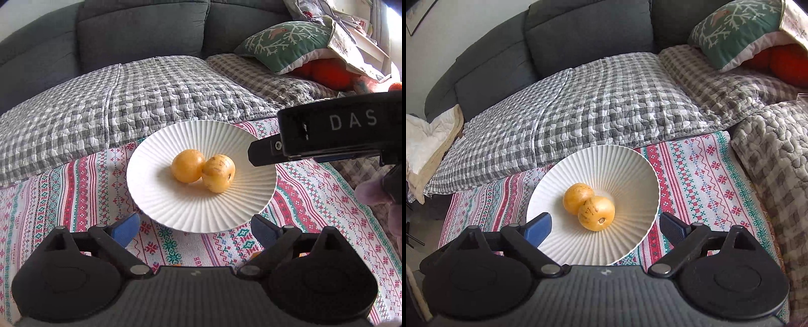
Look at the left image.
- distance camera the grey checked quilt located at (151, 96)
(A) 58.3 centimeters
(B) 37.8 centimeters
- (B) 37.8 centimeters
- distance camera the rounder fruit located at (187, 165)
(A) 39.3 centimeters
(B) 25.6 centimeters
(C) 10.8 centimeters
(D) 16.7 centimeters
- (B) 25.6 centimeters
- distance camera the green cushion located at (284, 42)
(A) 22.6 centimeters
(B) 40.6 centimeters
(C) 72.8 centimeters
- (B) 40.6 centimeters
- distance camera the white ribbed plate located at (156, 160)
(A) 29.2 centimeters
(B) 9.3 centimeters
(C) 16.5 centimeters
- (A) 29.2 centimeters
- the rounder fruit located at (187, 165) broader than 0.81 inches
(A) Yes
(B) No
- (A) Yes
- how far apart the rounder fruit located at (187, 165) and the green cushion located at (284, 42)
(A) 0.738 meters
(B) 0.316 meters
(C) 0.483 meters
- (C) 0.483 meters
